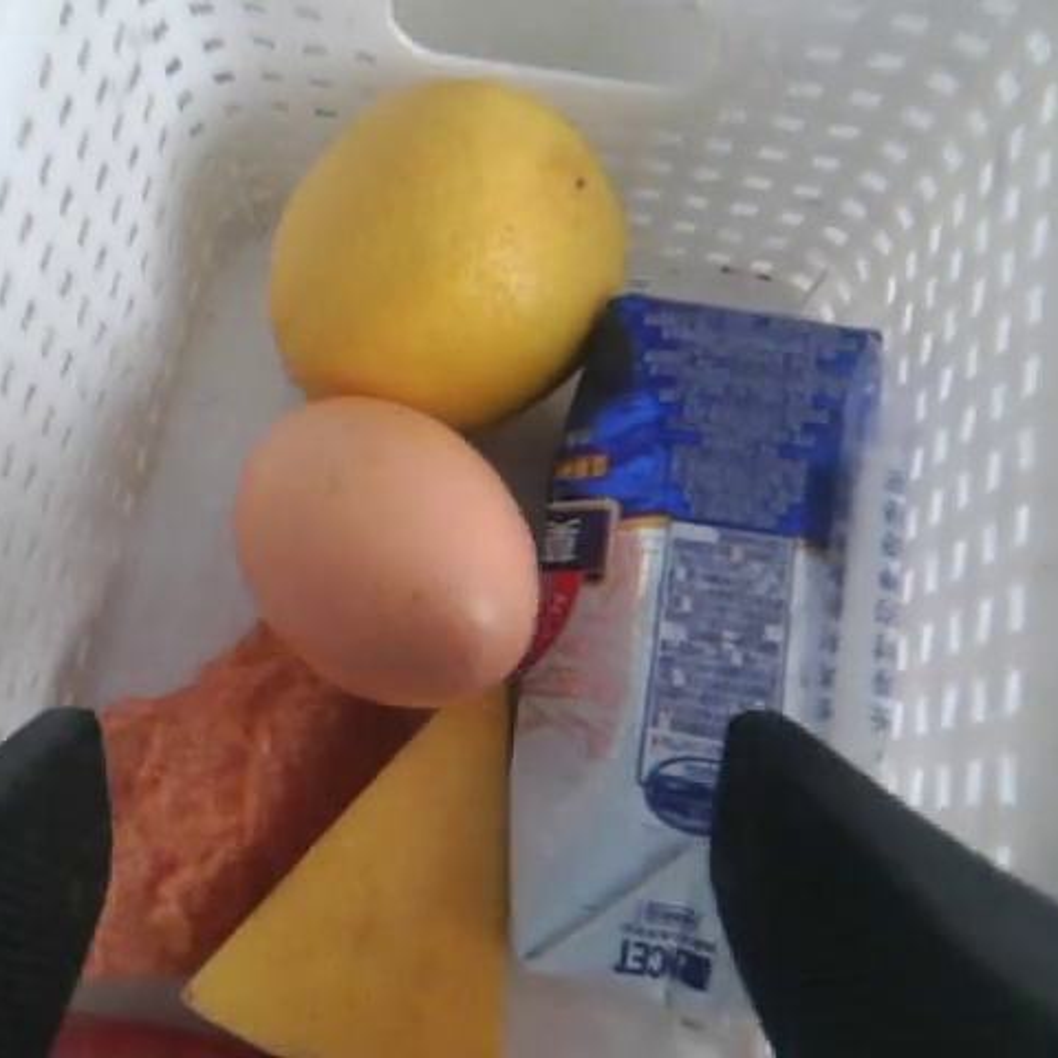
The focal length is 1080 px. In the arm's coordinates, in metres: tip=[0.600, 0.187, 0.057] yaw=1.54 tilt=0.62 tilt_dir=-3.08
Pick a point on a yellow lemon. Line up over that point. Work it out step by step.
Yellow lemon: pixel (448, 245)
Going straight down, the gripper lands at: (431, 785)
Error right in the image ≈ 0.003 m
Error up in the image ≈ 0.081 m
Image right, in the arm's axes = (cos(yaw), sin(yaw)) = (cos(1.54), sin(1.54)) = (0.031, 1.000)
Image up, in the arm's axes = (-sin(yaw), cos(yaw)) = (-1.000, 0.031)
Move = error right × image right + error up × image up = 0.003 × (0.031, 1.000) + 0.081 × (-1.000, 0.031) = (-0.081, 0.006) m
Target = tip + move = (0.600, 0.187) + (-0.081, 0.006) = (0.519, 0.193) m
Distance to move = √((-0.081)² + 0.006²) = 0.081 m
Lined up already (within 0.02 m)? 0.081 ≥ 0.02, so no
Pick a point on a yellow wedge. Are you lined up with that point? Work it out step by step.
Yellow wedge: pixel (378, 904)
Going straight down, the gripper lands at: (431, 785)
Error right in the image ≈ -0.007 m
Error up in the image ≈ -0.017 m
Image right, in the arm's axes = (cos(yaw), sin(yaw)) = (cos(1.54), sin(1.54)) = (0.031, 1.000)
Image up, in the arm's axes = (-sin(yaw), cos(yaw)) = (-1.000, 0.031)
Move = error right × image right + error up × image up = -0.007 × (0.031, 1.000) + (-0.017) × (-1.000, 0.031) = (0.017, -0.008) m
Target = tip + move = (0.600, 0.187) + (0.017, -0.008) = (0.617, 0.179) m
Distance to move = √(0.017² + (-0.008)²) = 0.019 m
Lined up (within 0.02 m)? 0.019 < 0.02, so yes
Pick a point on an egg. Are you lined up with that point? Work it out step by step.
Egg: pixel (386, 549)
Going straight down, the gripper lands at: (431, 785)
Error right in the image ≈ -0.006 m
Error up in the image ≈ 0.034 m
Image right, in the arm's axes = (cos(yaw), sin(yaw)) = (cos(1.54), sin(1.54)) = (0.031, 1.000)
Image up, in the arm's axes = (-sin(yaw), cos(yaw)) = (-1.000, 0.031)
Move = error right × image right + error up × image up = -0.006 × (0.031, 1.000) + 0.034 × (-1.000, 0.031) = (-0.034, -0.005) m
Target = tip + move = (0.600, 0.187) + (-0.034, -0.005) = (0.566, 0.182) m
Distance to move = √((-0.034)² + (-0.005)²) = 0.034 m
Lined up (within 0.02 m)? 0.034 ≥ 0.02, so no
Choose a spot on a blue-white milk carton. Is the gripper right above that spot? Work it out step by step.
Blue-white milk carton: pixel (699, 638)
Going straight down, the gripper lands at: (431, 785)
Error right in the image ≈ 0.038 m
Error up in the image ≈ 0.021 m
Image right, in the arm's axes = (cos(yaw), sin(yaw)) = (cos(1.54), sin(1.54)) = (0.031, 1.000)
Image up, in the arm's axes = (-sin(yaw), cos(yaw)) = (-1.000, 0.031)
Move = error right × image right + error up × image up = 0.038 × (0.031, 1.000) + 0.021 × (-1.000, 0.031) = (-0.020, 0.039) m
Target = tip + move = (0.600, 0.187) + (-0.020, 0.039) = (0.580, 0.226) m
Distance to move = √((-0.020)² + 0.039²) = 0.044 m
Lined up (within 0.02 m)? 0.044 ≥ 0.02, so no
